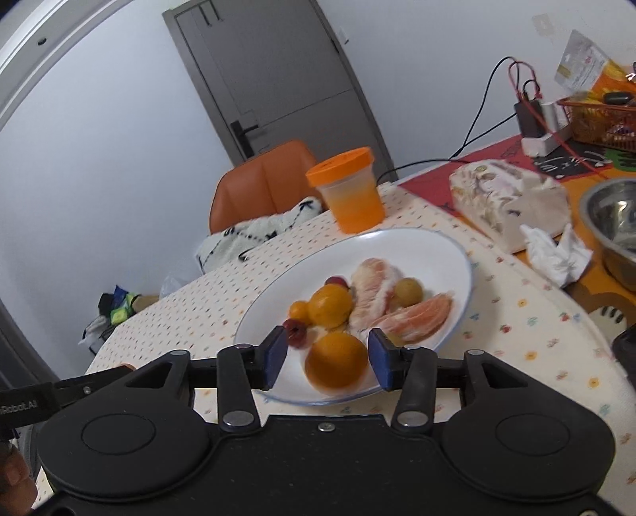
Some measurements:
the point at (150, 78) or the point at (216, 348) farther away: point at (150, 78)
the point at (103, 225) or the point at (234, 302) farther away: point at (103, 225)
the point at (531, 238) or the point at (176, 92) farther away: point at (176, 92)
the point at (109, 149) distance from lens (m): 1.38
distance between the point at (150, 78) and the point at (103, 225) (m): 0.98
